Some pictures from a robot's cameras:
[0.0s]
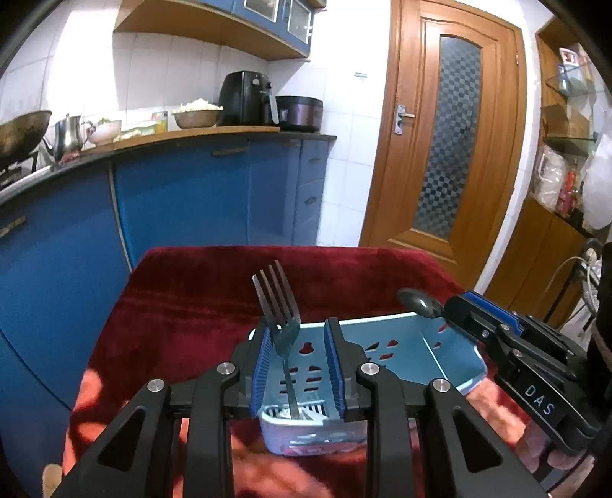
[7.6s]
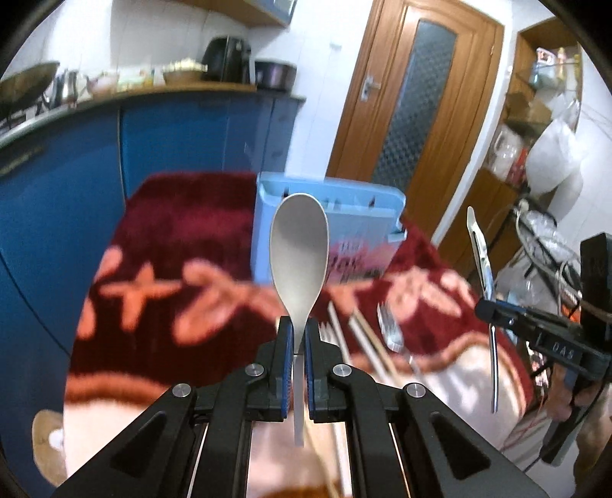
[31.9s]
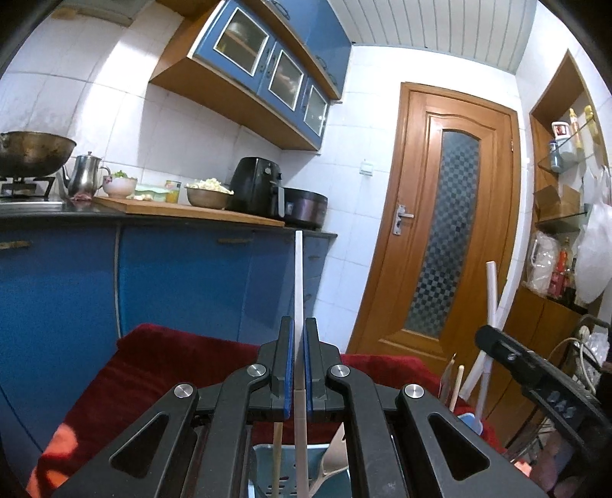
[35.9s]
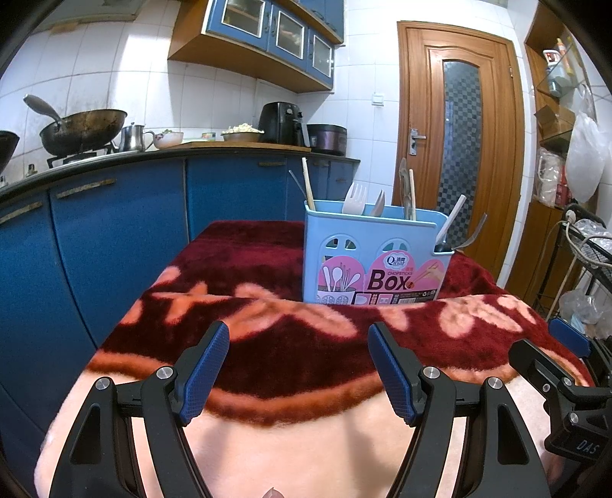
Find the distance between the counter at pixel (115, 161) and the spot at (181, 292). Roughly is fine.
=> That's roughly 0.38 m.
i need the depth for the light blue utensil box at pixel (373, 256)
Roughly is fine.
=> 0.25 m, roughly.
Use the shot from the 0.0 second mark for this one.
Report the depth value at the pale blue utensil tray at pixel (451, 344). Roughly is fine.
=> Roughly 0.19 m from the viewpoint.
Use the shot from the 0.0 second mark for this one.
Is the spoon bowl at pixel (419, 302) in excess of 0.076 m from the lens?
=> Yes.
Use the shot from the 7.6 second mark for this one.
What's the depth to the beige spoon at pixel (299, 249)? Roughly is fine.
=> Maybe 0.11 m.
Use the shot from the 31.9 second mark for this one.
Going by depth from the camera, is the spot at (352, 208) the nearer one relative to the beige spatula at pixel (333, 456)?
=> No.
